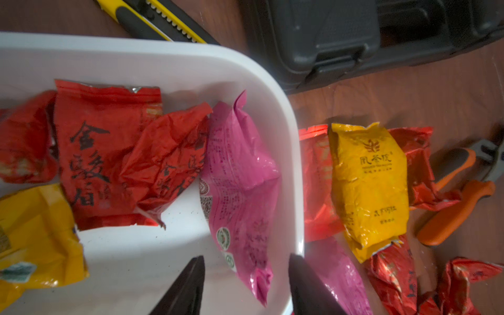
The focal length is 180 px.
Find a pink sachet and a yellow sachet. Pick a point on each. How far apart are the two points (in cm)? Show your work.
Pink sachet: at (240, 173), depth: about 11.1 cm
Yellow sachet: at (370, 179), depth: about 15.0 cm
Gap in the image plane: about 10.9 cm
Depth gap = 15.0 - 11.1 = 3.9 cm
Straight-line distance = sqrt(gap in the image plane^2 + depth gap^2) = sqrt(10.9^2 + 3.9^2) = 11.6 cm
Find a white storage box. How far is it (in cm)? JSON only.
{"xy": [137, 258], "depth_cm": 15.0}
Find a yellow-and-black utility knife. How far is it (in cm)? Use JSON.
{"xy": [151, 19], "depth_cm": 13.1}
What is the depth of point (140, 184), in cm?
11.2
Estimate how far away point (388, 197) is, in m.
0.152
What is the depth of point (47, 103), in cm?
10.3
